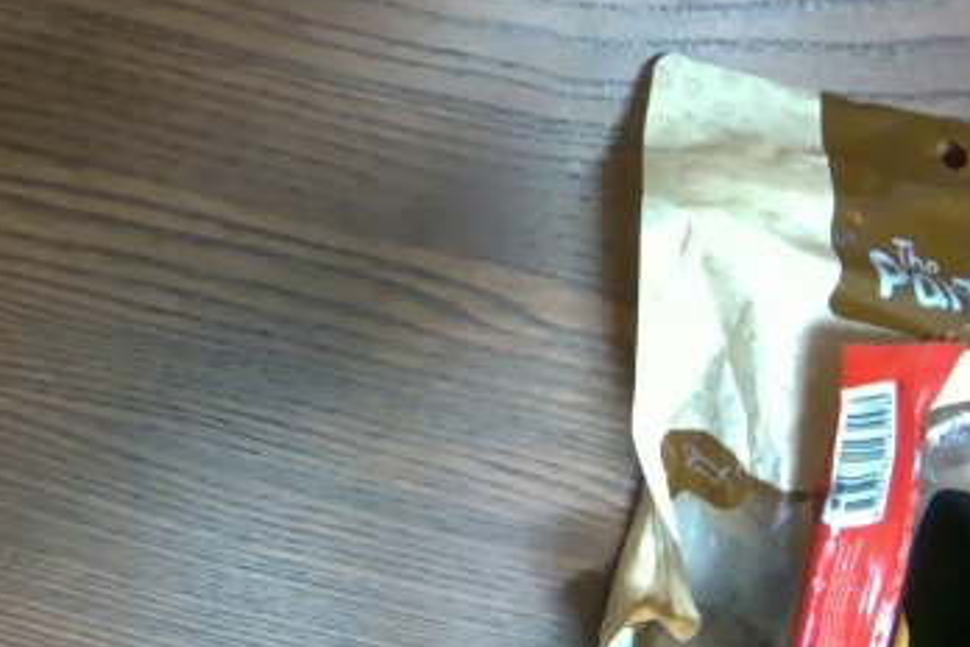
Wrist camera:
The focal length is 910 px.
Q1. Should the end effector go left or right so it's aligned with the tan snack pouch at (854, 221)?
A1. Hmm, right.

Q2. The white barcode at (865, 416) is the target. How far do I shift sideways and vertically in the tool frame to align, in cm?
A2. Aligning the claw with the white barcode at (865, 416) in the gripper frame takes 10.7 cm to the right and 5.2 cm down.

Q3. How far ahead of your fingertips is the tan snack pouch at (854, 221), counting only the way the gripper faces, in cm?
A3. 12.2 cm forward.

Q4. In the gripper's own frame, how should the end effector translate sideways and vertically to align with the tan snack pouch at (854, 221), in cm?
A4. Go 11.3 cm to the right and 2.1 cm down.

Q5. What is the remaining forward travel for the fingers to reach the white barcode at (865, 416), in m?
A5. Roughly 0.089 m ahead of the tips.

